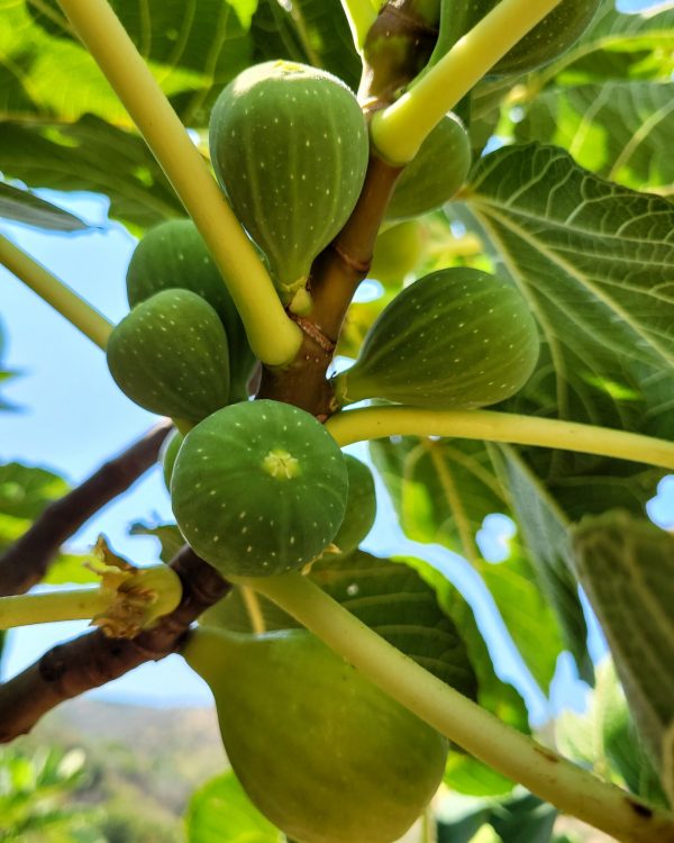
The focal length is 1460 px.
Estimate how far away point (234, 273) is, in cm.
30.1
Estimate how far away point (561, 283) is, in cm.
39.3
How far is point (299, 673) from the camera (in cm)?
32.7
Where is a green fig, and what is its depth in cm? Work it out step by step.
Pixel: (289, 162)
Endpoints: (282, 61), (293, 297)
Size in the image = √((293 - 282)² + (297 - 61)²) = 236 px
Physical size ≈ 4.8 cm
Distance = focal length × physical size / size in the image = 1460 × 4.8 / 236 = 29.7 cm
